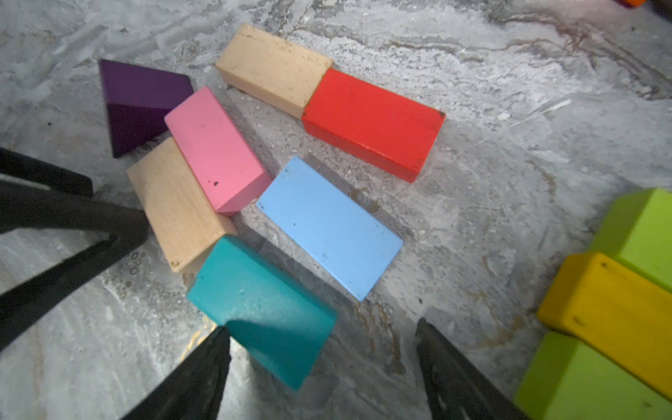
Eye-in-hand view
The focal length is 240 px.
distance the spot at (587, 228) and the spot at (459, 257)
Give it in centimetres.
5.4cm
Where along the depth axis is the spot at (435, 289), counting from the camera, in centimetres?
10.0cm
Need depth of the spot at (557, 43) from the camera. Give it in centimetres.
11.9cm
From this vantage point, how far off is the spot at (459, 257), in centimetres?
10.2cm
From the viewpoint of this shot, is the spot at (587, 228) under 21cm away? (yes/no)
yes
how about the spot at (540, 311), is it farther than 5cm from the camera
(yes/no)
yes
